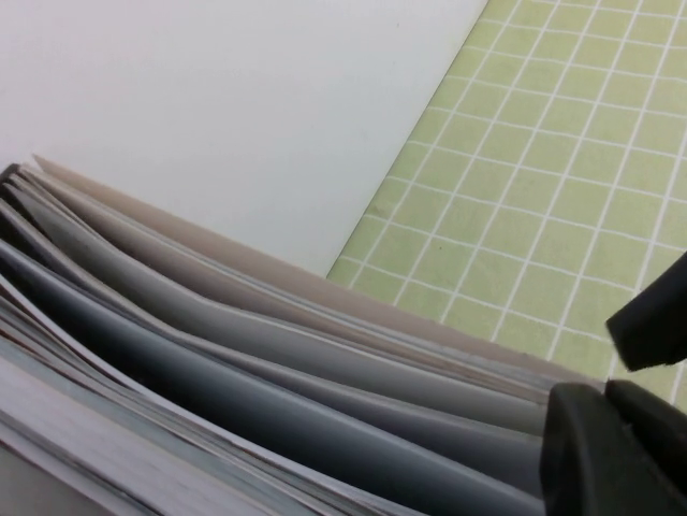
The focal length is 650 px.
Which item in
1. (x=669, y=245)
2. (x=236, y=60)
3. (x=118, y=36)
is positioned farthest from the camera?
(x=669, y=245)

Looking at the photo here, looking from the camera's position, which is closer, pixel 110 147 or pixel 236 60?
pixel 110 147

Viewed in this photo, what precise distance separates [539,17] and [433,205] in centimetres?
22.9

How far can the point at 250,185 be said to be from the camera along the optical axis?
36.1cm

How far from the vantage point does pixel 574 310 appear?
1.401 ft

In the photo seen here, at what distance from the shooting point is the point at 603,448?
0.089 meters

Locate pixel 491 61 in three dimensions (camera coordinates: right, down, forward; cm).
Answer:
(12.6, -17.6, 56.9)

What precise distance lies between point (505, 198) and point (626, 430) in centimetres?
40.5

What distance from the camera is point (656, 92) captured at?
516mm

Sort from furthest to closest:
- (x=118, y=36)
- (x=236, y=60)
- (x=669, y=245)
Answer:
1. (x=669, y=245)
2. (x=236, y=60)
3. (x=118, y=36)

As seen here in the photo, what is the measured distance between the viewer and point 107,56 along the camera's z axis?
25.5 centimetres

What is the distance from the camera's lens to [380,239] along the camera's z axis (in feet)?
1.592

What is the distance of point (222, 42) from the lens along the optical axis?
30.8cm

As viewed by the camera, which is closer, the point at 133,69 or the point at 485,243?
the point at 133,69

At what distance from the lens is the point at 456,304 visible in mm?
445

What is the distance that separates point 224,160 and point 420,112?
0.806 feet

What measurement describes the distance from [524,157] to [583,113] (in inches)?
2.47

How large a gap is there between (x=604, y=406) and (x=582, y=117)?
1.501 feet

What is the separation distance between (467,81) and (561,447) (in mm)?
498

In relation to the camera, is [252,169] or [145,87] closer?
[145,87]

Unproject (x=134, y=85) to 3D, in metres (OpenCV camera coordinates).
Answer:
(-0.086, -0.074, 0.270)

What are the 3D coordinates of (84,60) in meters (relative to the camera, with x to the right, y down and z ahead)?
(-0.098, -0.076, 0.246)

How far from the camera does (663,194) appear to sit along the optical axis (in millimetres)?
463
